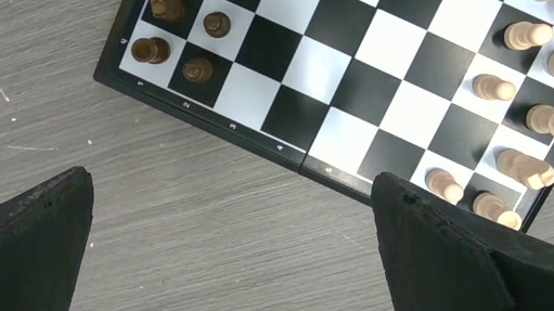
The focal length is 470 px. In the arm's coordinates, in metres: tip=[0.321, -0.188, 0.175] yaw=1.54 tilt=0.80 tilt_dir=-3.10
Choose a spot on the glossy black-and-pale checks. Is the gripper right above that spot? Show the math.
Glossy black-and-pale checks: at (365, 24)
Spot straight below the gripper: (251, 137)
Error right in the picture ≈ 0.068 m
Error up in the picture ≈ 0.068 m
Picture right, in the arm's axes = (cos(yaw), sin(yaw)) = (cos(1.54), sin(1.54)) = (0.031, 1.000)
Picture up, in the arm's axes = (-sin(yaw), cos(yaw)) = (-1.000, 0.031)
Move = error right × picture right + error up × picture up = 0.068 × (0.031, 1.000) + 0.068 × (-1.000, 0.031) = (-0.066, 0.070) m
Target = tip + move = (0.321, -0.188) + (-0.066, 0.070) = (0.255, -0.118) m
Distance to move = √((-0.066)² + 0.070²) = 0.096 m
Lined up (within 0.02 m)? 0.096 ≥ 0.02, so no
